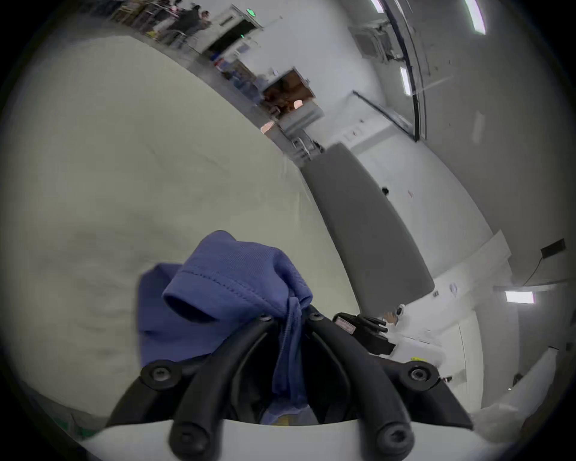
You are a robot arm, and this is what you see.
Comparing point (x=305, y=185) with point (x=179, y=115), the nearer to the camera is point (x=179, y=115).
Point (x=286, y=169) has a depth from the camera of 130.2 centimetres.
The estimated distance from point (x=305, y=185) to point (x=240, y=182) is 96.2 centimetres.
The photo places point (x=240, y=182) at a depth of 60.0 centimetres.
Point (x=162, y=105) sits 38.7 centimetres from the camera.
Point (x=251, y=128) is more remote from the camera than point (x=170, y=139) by 78.4 centimetres.
